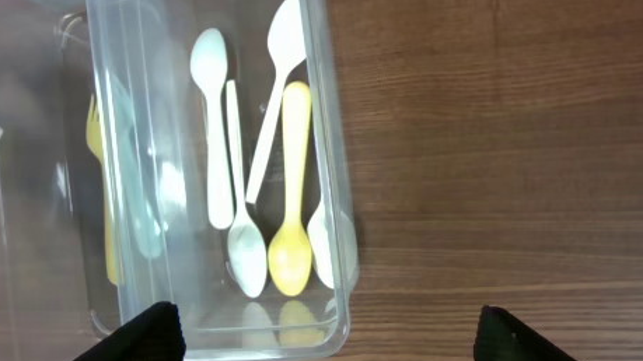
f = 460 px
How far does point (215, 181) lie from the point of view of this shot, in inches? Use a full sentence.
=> The estimated depth of point (215, 181) from the camera is 14in.
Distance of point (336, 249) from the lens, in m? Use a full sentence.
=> The estimated depth of point (336, 249) from the camera is 0.25m.
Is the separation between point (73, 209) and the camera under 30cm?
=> No.
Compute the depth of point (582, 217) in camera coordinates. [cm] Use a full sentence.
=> The distance from the camera to point (582, 217) is 31cm.
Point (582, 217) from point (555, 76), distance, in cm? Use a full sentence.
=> The direct distance between point (582, 217) and point (555, 76) works out to 10cm.
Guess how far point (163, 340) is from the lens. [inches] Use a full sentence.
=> From the viewpoint of this photo, point (163, 340) is 3in away.
